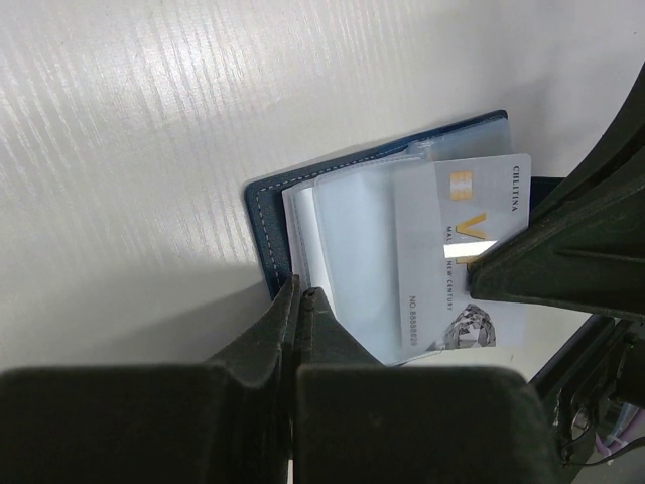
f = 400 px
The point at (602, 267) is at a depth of 15.6 cm.
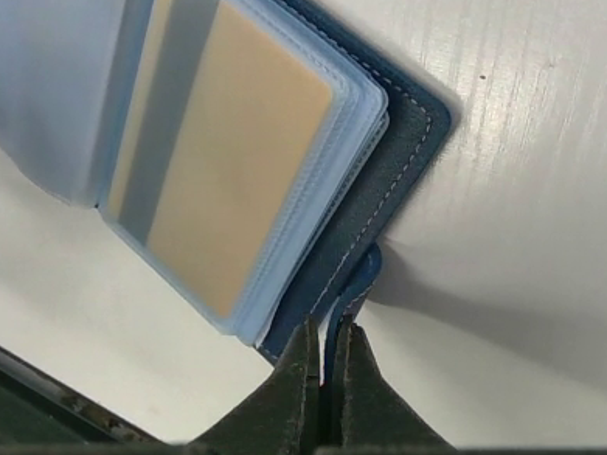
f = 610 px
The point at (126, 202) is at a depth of 19.3 cm.
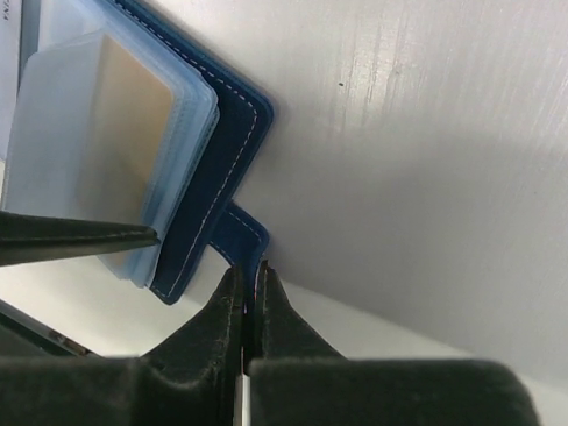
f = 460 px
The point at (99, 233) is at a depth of 13.1 cm.
